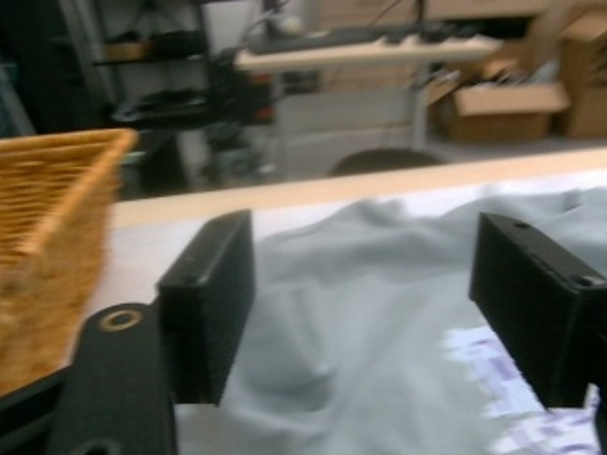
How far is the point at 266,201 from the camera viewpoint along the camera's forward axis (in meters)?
0.392

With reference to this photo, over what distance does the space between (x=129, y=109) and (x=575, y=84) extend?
2.641 meters

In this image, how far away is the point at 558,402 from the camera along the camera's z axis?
2.91 inches

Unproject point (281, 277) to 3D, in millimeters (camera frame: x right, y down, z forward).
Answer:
(-14, 32, 265)

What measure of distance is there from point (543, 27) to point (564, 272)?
281.8 cm

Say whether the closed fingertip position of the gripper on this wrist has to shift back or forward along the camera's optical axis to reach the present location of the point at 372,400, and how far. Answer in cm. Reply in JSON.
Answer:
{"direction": "forward", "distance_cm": 7.7}

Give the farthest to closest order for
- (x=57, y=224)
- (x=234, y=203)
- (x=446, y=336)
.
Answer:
(x=234, y=203), (x=446, y=336), (x=57, y=224)

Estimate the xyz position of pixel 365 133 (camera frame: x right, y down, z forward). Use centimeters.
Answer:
(31.4, -47.4, 207.5)

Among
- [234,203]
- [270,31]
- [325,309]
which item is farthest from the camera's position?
[270,31]

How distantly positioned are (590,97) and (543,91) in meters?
0.246

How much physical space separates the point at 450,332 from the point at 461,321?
0.012m

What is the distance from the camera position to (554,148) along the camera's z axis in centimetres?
206.5

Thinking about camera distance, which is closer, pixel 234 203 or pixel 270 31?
pixel 234 203

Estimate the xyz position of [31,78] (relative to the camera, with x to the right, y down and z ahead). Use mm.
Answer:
(-1223, -671, 1909)

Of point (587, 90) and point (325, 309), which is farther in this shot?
point (587, 90)

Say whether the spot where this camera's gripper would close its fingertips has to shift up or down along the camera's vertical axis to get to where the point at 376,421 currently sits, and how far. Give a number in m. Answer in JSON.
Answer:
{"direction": "down", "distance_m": 0.079}

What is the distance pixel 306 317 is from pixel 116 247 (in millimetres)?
172

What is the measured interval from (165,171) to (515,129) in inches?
68.13

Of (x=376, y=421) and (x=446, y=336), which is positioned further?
(x=446, y=336)

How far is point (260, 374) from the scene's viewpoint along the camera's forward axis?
20.6 centimetres

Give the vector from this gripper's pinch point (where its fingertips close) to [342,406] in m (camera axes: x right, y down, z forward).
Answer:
(0.003, 0.075, 0.077)

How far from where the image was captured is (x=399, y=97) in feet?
5.684

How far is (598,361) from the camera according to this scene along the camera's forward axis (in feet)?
0.224

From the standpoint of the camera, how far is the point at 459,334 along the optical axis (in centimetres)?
22.1

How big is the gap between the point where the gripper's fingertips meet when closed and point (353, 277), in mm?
152

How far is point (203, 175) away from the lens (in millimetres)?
1588

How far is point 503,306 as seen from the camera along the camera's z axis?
89mm
